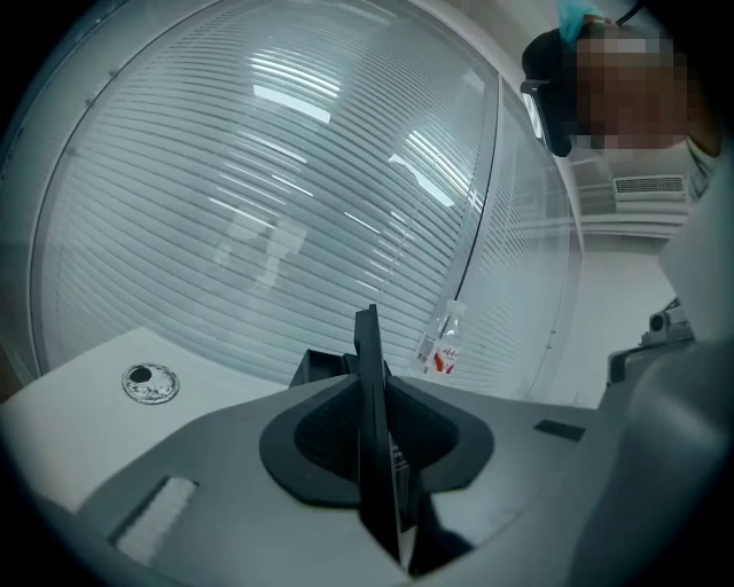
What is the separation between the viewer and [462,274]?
1.235 ft

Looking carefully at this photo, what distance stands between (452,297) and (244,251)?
0.42 metres

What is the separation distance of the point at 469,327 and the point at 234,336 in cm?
53.0

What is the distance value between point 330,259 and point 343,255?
2.4 centimetres

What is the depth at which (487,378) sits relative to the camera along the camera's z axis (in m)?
0.52

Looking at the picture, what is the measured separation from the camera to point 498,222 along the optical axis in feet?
1.40

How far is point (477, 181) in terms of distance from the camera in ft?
1.26

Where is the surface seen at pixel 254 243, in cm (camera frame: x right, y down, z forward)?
(-17.5, -7.8, 23.4)

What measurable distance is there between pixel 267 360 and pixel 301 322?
9.2 centimetres

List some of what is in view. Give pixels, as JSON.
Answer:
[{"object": "handset", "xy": [369, 446]}]

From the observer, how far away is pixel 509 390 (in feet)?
2.06

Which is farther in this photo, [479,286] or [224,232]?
[479,286]

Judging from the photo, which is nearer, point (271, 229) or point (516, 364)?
point (271, 229)

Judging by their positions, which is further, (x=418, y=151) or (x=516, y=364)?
(x=516, y=364)

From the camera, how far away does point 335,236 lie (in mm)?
284

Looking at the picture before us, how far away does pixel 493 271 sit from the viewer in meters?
0.44

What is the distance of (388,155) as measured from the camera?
297 millimetres

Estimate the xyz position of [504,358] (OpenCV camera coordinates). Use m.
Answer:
(0.520, 0.246, 0.536)
